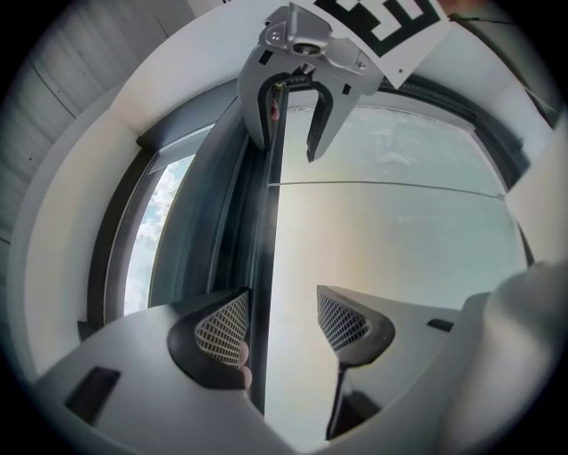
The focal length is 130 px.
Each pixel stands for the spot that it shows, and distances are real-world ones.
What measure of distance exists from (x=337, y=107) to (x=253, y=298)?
0.575 feet

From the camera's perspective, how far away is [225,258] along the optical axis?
9.1 centimetres

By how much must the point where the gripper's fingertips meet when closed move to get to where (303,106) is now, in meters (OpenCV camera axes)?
(0.044, -0.376, 0.180)

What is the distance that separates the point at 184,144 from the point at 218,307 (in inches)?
26.71

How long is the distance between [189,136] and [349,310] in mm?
690

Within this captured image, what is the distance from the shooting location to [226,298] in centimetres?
6.5

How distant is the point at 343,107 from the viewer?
3.67 inches

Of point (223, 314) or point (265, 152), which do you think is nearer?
point (223, 314)

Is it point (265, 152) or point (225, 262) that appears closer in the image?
point (225, 262)

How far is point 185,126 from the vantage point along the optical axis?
383 millimetres

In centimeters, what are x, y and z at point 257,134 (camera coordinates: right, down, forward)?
(-2.4, -8.5, 11.0)

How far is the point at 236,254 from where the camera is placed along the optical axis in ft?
0.31

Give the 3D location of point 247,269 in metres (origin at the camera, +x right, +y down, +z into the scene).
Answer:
(-0.027, 0.032, 0.093)

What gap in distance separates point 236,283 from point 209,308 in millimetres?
39

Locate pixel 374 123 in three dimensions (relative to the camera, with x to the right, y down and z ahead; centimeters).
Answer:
(21.0, -23.4, 22.9)

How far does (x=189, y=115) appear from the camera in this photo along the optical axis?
0.34 meters

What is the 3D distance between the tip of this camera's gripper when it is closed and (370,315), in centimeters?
7.0

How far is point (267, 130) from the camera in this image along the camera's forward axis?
0.382ft

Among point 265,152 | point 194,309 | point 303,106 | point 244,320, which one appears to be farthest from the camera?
point 303,106

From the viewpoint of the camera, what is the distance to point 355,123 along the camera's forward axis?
245 millimetres

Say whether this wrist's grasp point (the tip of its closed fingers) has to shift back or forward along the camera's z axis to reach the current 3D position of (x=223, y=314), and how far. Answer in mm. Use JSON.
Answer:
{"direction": "back", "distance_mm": 54}

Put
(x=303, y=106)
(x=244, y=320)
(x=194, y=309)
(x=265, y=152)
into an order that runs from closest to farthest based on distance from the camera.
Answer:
(x=194, y=309), (x=244, y=320), (x=265, y=152), (x=303, y=106)

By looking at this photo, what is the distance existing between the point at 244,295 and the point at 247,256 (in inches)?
1.10

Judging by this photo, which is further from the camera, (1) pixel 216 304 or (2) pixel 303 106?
(2) pixel 303 106

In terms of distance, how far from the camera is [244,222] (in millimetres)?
102

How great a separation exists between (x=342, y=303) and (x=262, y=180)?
0.11 metres

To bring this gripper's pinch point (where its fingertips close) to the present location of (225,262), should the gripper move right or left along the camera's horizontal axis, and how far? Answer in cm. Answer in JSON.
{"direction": "left", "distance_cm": 4.9}
